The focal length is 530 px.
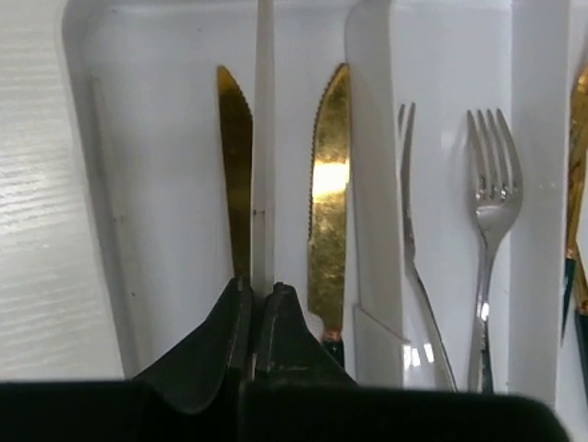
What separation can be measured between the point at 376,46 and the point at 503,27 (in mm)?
71

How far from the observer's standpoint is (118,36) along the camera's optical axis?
0.596 ft

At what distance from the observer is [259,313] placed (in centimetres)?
11.8

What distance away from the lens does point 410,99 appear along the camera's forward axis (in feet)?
0.72

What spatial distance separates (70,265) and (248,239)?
6.9 cm

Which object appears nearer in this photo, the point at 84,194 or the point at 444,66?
the point at 84,194

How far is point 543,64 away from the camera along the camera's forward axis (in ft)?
0.72

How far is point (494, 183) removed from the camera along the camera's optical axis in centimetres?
23.4

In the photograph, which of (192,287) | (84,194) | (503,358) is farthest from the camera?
(503,358)

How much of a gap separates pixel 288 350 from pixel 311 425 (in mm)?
62

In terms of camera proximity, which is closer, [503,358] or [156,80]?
[156,80]

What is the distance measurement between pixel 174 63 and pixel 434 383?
18.6 centimetres

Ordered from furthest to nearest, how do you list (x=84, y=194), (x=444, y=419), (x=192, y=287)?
(x=192, y=287), (x=84, y=194), (x=444, y=419)

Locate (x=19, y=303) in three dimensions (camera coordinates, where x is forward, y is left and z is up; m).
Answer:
(0.191, 0.103, -0.031)

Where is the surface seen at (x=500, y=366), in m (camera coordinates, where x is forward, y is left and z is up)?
(0.262, -0.104, -0.073)

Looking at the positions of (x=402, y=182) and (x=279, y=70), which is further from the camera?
(x=402, y=182)

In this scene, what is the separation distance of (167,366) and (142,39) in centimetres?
13.6

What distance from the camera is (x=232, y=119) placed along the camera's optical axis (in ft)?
0.65

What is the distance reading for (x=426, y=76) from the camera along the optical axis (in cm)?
22.0

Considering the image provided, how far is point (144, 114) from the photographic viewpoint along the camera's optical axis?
0.19m

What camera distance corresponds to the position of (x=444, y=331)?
0.25m

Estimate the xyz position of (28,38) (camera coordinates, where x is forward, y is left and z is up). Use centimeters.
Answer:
(17.6, 9.0, 6.2)

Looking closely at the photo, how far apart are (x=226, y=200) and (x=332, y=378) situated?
13.3 cm
